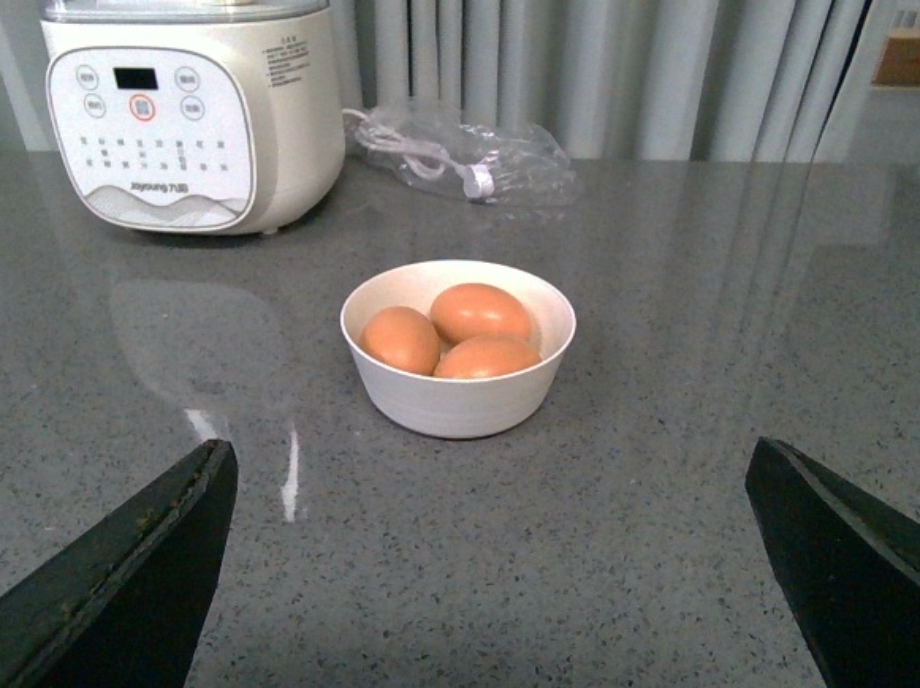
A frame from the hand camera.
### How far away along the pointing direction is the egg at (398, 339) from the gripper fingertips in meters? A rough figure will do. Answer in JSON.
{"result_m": 0.19}

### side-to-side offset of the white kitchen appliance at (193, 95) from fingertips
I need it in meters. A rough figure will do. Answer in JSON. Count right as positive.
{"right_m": -0.17}

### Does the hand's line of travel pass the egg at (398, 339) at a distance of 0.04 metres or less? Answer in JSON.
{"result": false}

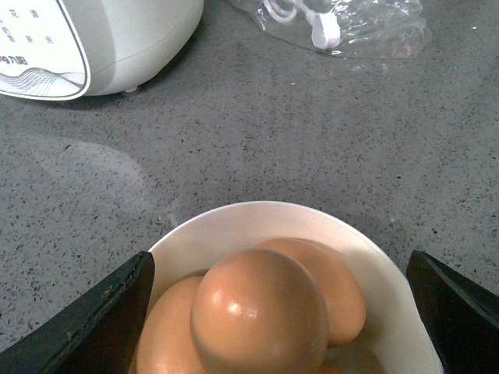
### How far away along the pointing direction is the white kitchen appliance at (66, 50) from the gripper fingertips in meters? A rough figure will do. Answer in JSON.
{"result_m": 0.16}

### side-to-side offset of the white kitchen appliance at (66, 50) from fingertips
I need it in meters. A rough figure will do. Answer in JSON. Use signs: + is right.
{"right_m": -0.14}

